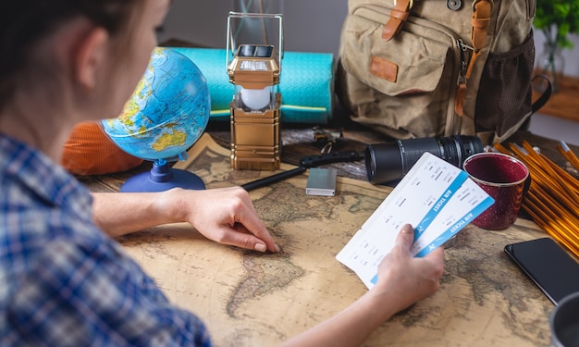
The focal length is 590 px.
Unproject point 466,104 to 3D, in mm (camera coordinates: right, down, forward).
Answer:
(328, -128, 1102)

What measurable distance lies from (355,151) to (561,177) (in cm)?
38

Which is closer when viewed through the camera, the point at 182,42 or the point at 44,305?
the point at 44,305

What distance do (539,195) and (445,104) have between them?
0.24 meters

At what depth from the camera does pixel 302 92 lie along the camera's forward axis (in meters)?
1.25

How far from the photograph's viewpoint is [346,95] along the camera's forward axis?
128cm

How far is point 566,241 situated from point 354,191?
0.35 meters

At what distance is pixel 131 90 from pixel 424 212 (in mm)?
458

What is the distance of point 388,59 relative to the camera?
3.74 feet

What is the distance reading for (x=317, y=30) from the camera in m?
1.68

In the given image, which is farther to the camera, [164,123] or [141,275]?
[164,123]

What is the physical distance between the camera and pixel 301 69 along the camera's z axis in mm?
1254

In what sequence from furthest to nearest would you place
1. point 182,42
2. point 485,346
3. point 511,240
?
point 182,42 > point 511,240 > point 485,346

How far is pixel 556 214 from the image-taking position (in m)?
0.95

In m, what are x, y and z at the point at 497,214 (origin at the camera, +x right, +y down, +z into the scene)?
(0.32, 0.06, 0.93)

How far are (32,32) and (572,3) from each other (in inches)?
66.0

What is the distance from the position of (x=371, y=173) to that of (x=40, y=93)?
0.70 metres

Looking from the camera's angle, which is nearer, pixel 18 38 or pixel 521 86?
pixel 18 38

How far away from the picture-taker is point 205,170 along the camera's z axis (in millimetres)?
1111

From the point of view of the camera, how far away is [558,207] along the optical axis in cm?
95

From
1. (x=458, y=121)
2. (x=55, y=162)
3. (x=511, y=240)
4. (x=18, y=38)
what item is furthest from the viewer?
(x=458, y=121)

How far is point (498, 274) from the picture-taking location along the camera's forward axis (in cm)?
84

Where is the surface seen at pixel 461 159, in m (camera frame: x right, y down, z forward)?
(0.30, -0.02, 1.04)
